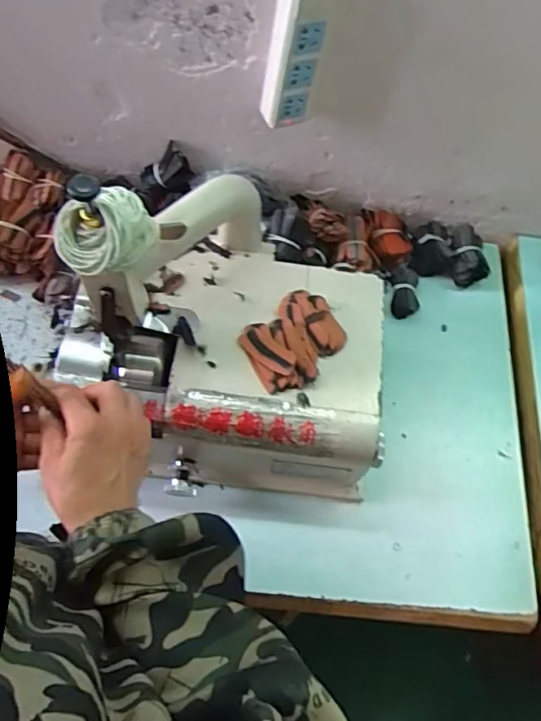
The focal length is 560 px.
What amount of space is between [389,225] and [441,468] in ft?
1.157

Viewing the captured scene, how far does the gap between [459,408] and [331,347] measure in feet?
0.834

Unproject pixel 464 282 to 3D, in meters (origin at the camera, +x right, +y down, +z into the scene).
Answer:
(0.281, -0.113, 0.814)

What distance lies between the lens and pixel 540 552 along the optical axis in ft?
2.233

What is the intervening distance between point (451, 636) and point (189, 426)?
1137 mm

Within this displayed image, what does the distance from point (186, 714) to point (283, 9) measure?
1.905ft

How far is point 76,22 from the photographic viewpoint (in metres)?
0.593

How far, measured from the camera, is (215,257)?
0.649 metres

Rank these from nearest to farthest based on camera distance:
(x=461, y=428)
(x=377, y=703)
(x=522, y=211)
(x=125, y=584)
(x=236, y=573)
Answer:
(x=125, y=584), (x=236, y=573), (x=461, y=428), (x=522, y=211), (x=377, y=703)

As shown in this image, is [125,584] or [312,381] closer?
[125,584]

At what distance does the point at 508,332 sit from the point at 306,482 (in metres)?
0.381

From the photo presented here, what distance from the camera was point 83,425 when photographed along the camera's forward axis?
426 mm

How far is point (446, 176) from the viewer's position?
786mm

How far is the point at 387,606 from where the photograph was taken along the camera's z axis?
0.642m

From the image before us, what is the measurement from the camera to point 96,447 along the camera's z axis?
417mm

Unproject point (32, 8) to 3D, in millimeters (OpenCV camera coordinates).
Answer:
(-246, -365, 582)

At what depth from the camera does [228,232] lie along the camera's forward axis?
634 mm

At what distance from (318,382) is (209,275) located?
174 mm

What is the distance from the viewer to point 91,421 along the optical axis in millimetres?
428

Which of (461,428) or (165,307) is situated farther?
(461,428)

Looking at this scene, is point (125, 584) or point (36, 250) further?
point (36, 250)

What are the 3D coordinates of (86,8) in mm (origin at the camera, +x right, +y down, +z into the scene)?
(-189, -363, 578)

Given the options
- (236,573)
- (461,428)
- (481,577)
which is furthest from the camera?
(461,428)
